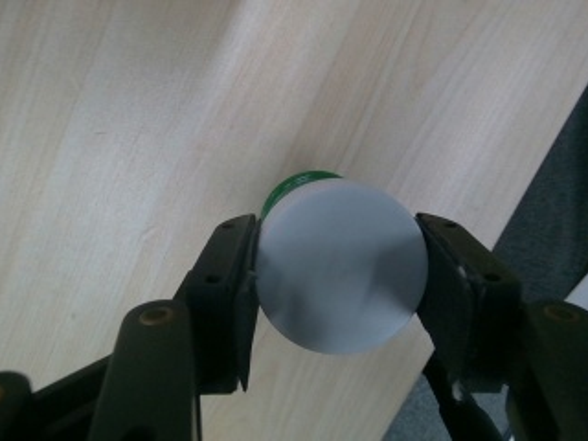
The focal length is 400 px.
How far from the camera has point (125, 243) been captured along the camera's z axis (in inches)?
6.59

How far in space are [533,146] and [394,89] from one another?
0.07m

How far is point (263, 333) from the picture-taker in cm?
18.6

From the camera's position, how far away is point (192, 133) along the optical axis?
161 mm

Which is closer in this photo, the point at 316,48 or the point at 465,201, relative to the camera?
the point at 316,48

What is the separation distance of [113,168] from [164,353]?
120 millimetres

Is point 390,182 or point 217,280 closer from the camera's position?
point 217,280

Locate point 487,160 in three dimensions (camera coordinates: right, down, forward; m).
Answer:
(0.088, -0.027, 0.179)

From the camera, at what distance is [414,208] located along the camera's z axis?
18.1 centimetres

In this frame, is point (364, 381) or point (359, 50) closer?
point (359, 50)

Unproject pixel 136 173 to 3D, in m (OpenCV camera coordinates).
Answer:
(-0.063, -0.019, 0.161)

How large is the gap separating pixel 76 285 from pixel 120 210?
0.04 m

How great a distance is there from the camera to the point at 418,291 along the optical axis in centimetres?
9.3

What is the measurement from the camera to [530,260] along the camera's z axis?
243 mm

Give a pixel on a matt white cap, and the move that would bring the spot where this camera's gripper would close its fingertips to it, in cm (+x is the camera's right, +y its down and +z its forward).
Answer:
[340, 276], offset (0.0, 0.5, -2.2)

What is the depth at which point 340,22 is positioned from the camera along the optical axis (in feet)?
0.52

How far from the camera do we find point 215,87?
0.16 metres

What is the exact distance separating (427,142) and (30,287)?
179mm
